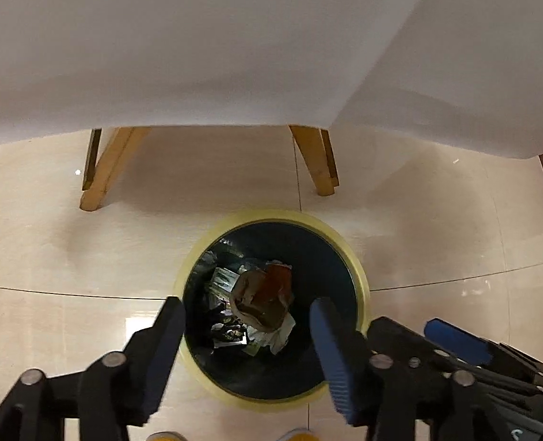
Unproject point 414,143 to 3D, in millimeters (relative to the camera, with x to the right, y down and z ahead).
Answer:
(422, -224, 766)

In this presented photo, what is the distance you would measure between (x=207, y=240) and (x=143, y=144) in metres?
0.383

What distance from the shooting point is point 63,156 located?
1.701 feet

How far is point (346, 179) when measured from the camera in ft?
2.168

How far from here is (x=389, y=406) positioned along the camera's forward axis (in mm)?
64

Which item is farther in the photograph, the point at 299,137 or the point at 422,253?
the point at 422,253

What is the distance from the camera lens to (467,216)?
75.3 cm

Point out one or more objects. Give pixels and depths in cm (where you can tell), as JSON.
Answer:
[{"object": "brown paper bag", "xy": [261, 295], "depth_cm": 44.7}, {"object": "white-covered table", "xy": [151, 26]}]

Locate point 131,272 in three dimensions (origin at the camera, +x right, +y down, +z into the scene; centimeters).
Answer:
(-26.0, 9.7, 49.8)

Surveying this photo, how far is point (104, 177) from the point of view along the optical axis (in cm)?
37.7

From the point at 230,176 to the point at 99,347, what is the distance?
1.422ft

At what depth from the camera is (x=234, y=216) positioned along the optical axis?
12.45 inches

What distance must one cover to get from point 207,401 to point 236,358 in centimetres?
11.1

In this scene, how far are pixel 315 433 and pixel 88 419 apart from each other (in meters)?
0.605

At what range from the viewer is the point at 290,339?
469 mm

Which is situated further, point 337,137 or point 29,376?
point 337,137

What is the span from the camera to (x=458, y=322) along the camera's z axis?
2.120 feet

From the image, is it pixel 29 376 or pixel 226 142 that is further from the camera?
pixel 226 142
